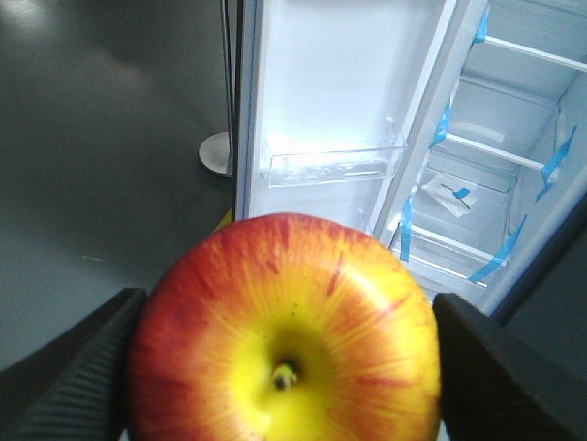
**Can you tell how far the point at (339, 103) is from the camera (cm)?**
approx. 90 cm

**Which sits in front relative to the camera, the point at (374, 21) or the point at (351, 361)?**
the point at (351, 361)

**Measure how far the point at (0, 297) and the point at (130, 118) are from each other. Report lengths in cm.**
approx. 95 cm

**Hey, which is nearer the camera, the point at (105, 297) or the point at (130, 118)?**
the point at (105, 297)

**which is nearer, the point at (0, 297) or the point at (232, 330)**
the point at (232, 330)

**How far do you reckon the point at (339, 103) is from the point at (351, 361) (cm)?**
approx. 84 cm

